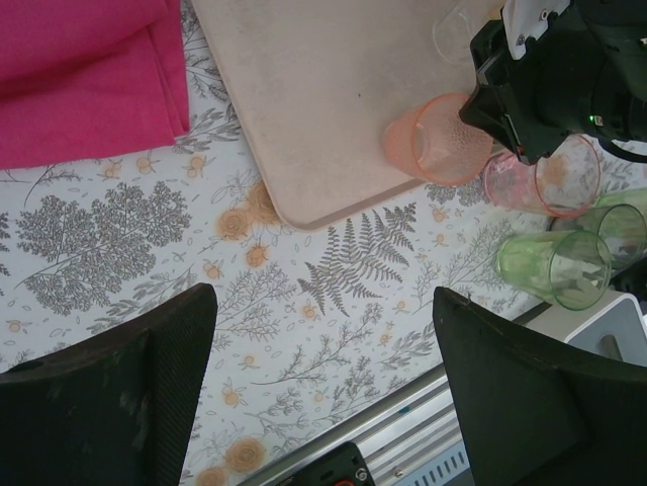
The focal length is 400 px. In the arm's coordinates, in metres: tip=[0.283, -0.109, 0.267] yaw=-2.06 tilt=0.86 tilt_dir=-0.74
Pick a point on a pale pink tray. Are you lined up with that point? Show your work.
Pale pink tray: at (303, 101)
Where the gripper would land if it went straight down: (255, 251)
Error right in the image ≈ 0.049 m
Error up in the image ≈ 0.149 m
Image right, in the arm's axes = (cos(yaw), sin(yaw)) = (cos(-2.06), sin(-2.06)) = (-0.470, -0.883)
Image up, in the arm's axes = (-sin(yaw), cos(yaw)) = (0.883, -0.470)
Move = error right · image right + error up · image up = 0.049 · (-0.470, -0.883) + 0.149 · (0.883, -0.470) = (0.109, -0.113) m
Target = tip + move = (0.283, -0.109) + (0.109, -0.113) = (0.392, -0.222) m
Length of the move = √(0.109² + (-0.113)²) = 0.157 m
Lined up (within 0.02 m)? 0.157 ≥ 0.02, so no
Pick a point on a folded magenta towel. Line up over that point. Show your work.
Folded magenta towel: at (81, 71)
Where the gripper would land if it went straight down: (255, 251)
Error right in the image ≈ -0.145 m
Error up in the image ≈ 0.153 m
Image right, in the arm's axes = (cos(yaw), sin(yaw)) = (cos(-2.06), sin(-2.06)) = (-0.470, -0.883)
Image up, in the arm's axes = (-sin(yaw), cos(yaw)) = (0.883, -0.470)
Move = error right · image right + error up · image up = -0.145 · (-0.470, -0.883) + 0.153 · (0.883, -0.470) = (0.203, 0.056) m
Target = tip + move = (0.283, -0.109) + (0.203, 0.056) = (0.486, -0.053) m
Length of the move = √(0.203² + 0.056²) = 0.211 m
Lined up already (within 0.02 m)? 0.211 ≥ 0.02, so no
